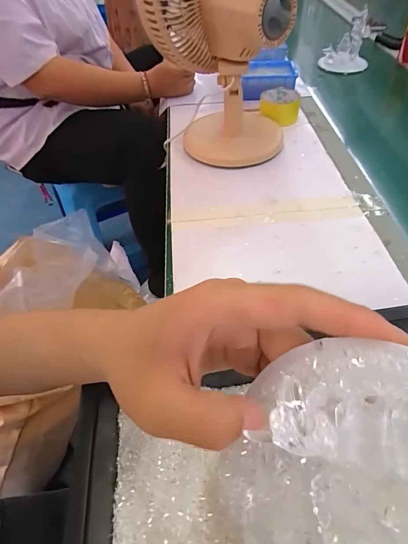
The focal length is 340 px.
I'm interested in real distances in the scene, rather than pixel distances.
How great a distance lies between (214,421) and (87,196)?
3.506ft

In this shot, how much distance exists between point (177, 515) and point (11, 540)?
24.4 centimetres

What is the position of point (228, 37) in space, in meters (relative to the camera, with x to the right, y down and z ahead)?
(0.038, -0.346, 0.511)

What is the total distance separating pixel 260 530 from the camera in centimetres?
24.0

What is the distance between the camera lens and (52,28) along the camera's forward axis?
75.9 centimetres

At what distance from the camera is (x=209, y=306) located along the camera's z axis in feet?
0.50

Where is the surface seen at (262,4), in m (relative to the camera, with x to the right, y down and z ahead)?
(0.076, -0.344, 0.440)

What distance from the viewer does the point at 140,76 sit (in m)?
0.80

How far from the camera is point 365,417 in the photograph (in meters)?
0.13

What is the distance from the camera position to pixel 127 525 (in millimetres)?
241

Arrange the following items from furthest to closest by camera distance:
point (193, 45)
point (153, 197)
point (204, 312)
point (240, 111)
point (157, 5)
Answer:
1. point (153, 197)
2. point (240, 111)
3. point (193, 45)
4. point (157, 5)
5. point (204, 312)

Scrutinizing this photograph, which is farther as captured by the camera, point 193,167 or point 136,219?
point 136,219

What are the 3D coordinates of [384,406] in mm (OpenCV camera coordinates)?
(67, 50, 123)

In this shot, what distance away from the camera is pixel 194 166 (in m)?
0.63

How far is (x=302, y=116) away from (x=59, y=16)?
554 millimetres

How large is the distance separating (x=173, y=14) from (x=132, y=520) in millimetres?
620

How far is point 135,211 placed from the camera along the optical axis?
1.12 meters

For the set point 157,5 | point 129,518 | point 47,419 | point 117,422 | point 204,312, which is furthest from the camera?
point 47,419

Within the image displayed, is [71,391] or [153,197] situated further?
[153,197]

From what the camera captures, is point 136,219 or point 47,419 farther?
point 136,219

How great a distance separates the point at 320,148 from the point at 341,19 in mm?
1237

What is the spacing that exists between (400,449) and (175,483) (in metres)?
0.20

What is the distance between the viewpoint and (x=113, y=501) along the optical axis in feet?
0.82
